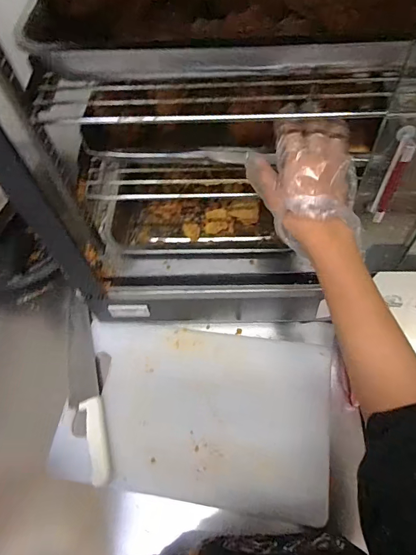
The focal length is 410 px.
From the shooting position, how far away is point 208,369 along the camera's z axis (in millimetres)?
638

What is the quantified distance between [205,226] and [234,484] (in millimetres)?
363

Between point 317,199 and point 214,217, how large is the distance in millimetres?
264

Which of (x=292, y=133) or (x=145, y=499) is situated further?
(x=145, y=499)

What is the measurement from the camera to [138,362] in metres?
0.65

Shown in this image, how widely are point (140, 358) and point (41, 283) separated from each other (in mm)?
247

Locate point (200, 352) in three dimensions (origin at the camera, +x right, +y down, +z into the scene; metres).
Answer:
(-0.011, 0.120, 0.651)

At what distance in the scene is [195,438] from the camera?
1.938ft

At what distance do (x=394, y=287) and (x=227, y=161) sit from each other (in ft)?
1.23

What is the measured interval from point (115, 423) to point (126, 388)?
0.05 m

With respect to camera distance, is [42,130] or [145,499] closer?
[42,130]

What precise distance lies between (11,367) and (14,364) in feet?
0.03

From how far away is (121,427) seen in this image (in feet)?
1.97

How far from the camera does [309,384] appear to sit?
1.956ft

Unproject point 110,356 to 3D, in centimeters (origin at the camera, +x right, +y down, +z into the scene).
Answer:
(-15.9, 12.8, 66.0)

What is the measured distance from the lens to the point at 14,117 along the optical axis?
0.39m

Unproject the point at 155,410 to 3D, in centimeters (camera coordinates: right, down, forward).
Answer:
(-8.0, 20.0, 61.4)

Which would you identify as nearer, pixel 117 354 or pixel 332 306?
pixel 332 306

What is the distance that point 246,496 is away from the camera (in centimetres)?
53.9

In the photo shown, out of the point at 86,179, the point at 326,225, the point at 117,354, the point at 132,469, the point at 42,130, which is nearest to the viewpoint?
the point at 326,225

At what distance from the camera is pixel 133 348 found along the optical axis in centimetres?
66.1

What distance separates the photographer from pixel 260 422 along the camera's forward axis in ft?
1.93

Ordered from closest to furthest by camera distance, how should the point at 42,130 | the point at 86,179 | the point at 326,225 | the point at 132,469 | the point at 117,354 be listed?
1. the point at 326,225
2. the point at 42,130
3. the point at 86,179
4. the point at 132,469
5. the point at 117,354
